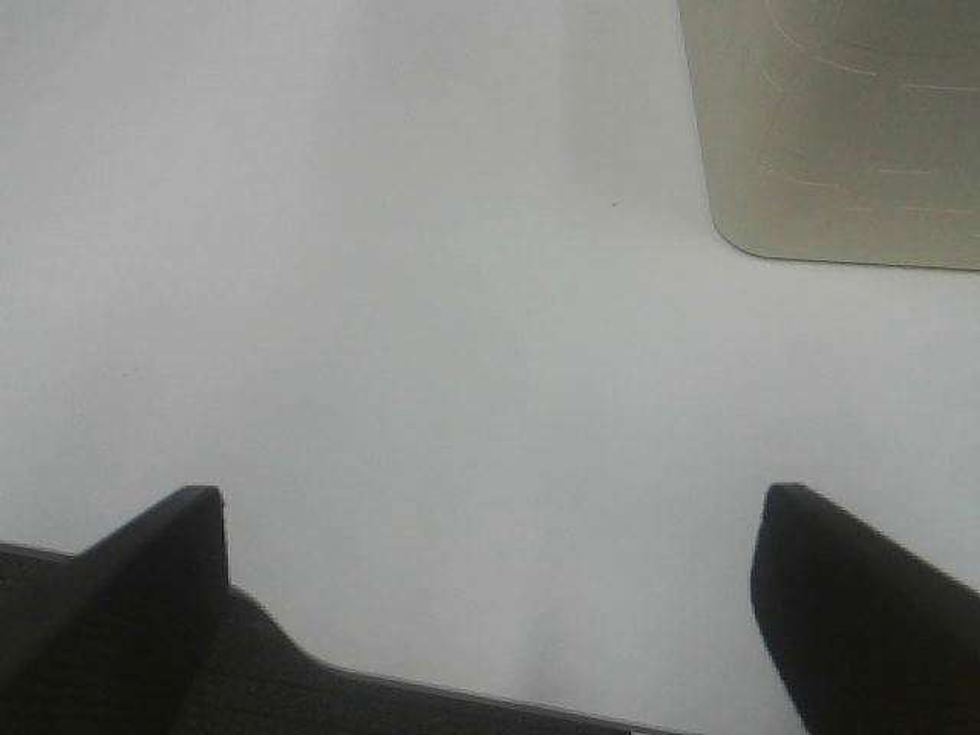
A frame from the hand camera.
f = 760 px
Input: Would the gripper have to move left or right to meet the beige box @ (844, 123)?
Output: right
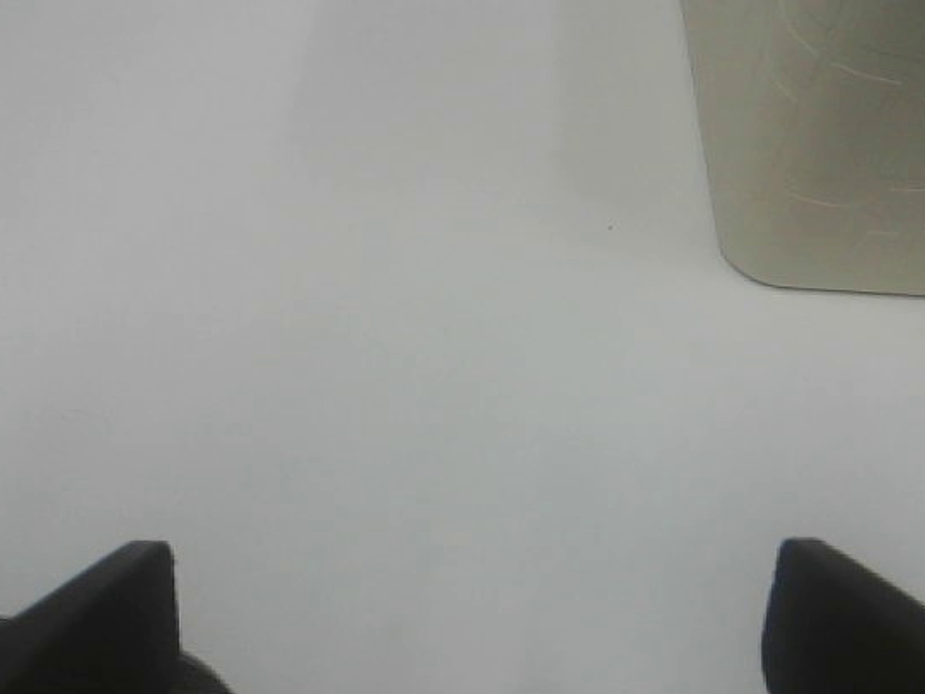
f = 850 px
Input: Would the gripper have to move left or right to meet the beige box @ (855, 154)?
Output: right
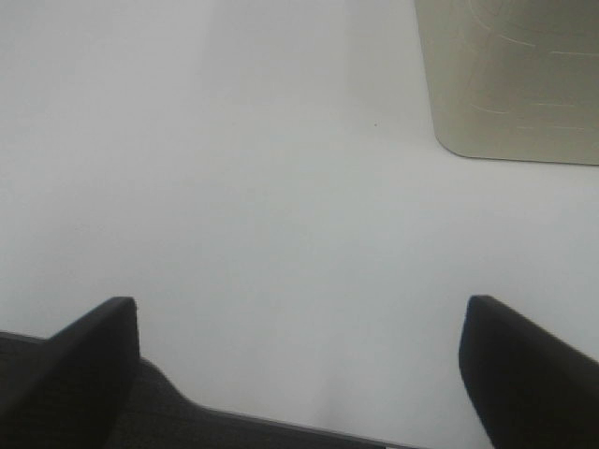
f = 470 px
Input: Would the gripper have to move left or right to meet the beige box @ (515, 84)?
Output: right
